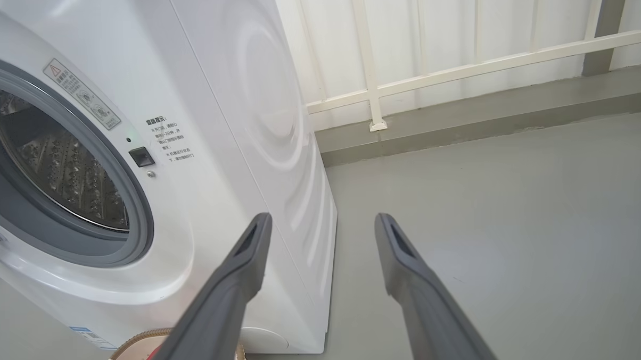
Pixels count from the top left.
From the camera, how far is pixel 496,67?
1124 mm.
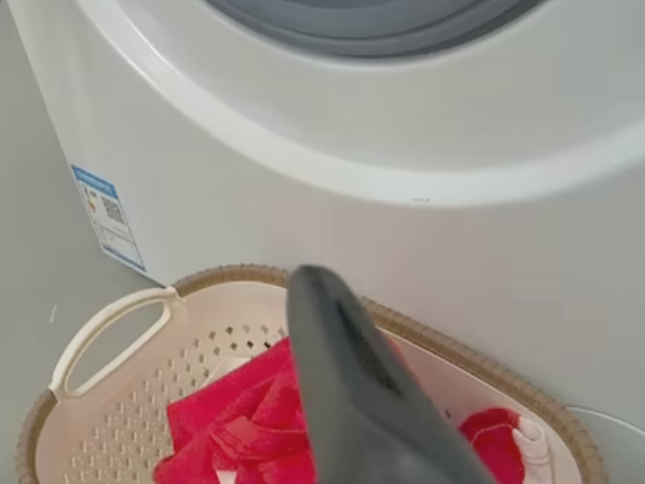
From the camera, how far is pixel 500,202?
421 mm.
